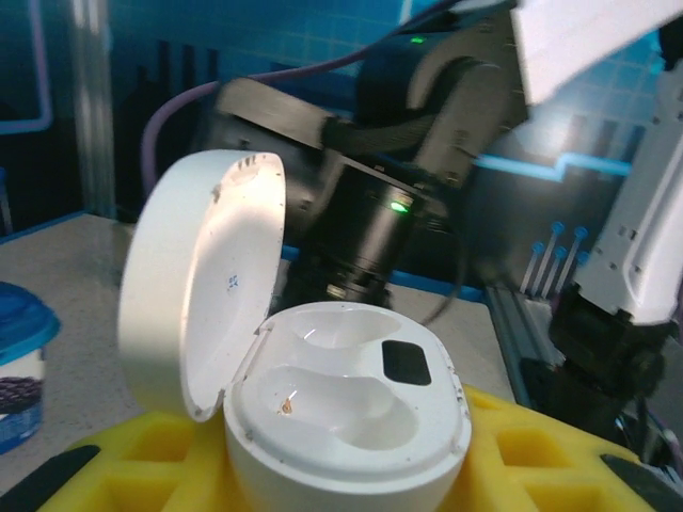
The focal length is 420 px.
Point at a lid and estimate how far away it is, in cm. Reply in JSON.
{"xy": [207, 219], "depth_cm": 5.1}
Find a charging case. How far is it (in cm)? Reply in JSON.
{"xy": [339, 395], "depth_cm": 6.6}
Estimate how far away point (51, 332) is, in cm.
29.1
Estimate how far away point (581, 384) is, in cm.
37.8
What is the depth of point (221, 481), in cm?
5.8
